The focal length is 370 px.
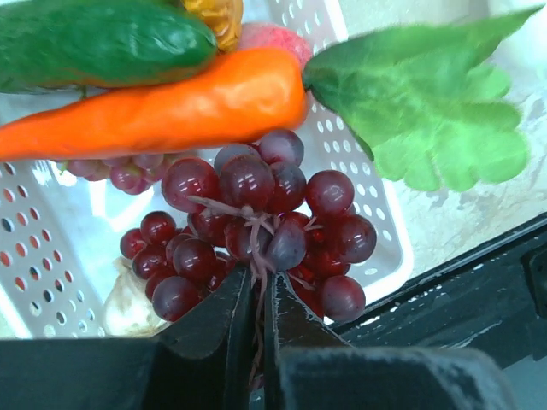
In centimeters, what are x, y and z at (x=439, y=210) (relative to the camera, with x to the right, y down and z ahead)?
(14.5, 0.5, 31.8)

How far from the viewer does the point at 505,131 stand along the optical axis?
0.134 metres

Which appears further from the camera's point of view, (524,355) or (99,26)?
(524,355)

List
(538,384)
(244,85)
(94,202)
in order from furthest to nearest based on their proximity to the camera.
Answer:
(538,384) → (94,202) → (244,85)

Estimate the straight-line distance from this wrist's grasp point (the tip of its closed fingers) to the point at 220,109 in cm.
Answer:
7.1

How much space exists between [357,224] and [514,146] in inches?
2.54

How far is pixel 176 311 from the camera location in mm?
140

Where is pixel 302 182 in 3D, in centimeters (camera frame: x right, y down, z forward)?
(1.1, -0.9, 14.7)

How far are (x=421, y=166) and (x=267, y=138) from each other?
6.4 centimetres

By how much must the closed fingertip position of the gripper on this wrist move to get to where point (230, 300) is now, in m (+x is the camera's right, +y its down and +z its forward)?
(-0.007, 0.000, -0.050)

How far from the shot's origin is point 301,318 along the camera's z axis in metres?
0.086

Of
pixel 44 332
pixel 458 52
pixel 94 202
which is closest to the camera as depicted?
pixel 458 52

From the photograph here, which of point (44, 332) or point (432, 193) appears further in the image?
point (432, 193)

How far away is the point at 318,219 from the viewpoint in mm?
150

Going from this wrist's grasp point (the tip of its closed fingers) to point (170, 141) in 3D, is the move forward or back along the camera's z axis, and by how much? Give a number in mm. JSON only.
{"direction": "forward", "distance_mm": 25}

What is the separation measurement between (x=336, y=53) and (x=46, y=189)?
8.11 inches

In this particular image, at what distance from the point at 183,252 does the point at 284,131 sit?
65 mm

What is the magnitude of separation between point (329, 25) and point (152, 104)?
0.101 metres

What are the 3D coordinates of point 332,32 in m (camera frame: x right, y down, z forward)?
(0.031, -0.091, 0.193)

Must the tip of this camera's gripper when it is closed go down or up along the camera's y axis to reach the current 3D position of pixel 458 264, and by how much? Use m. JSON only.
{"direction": "down", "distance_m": 0.029}

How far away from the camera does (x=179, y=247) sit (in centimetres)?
14.9

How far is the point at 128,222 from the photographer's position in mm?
261

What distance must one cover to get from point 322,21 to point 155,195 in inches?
6.17

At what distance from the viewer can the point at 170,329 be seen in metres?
0.080

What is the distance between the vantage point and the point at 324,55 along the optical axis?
0.540 feet

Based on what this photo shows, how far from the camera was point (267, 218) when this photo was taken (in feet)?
0.438

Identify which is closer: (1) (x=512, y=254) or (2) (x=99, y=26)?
(2) (x=99, y=26)
